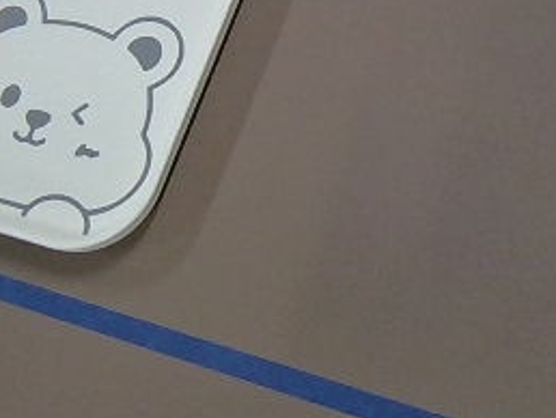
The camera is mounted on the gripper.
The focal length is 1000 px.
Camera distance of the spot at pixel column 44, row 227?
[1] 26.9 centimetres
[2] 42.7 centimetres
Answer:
[2]
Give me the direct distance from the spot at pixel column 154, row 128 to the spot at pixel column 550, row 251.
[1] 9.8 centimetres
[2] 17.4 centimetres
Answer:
[2]
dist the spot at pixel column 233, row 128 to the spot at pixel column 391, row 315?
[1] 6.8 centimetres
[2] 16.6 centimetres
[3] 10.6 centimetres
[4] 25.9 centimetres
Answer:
[3]
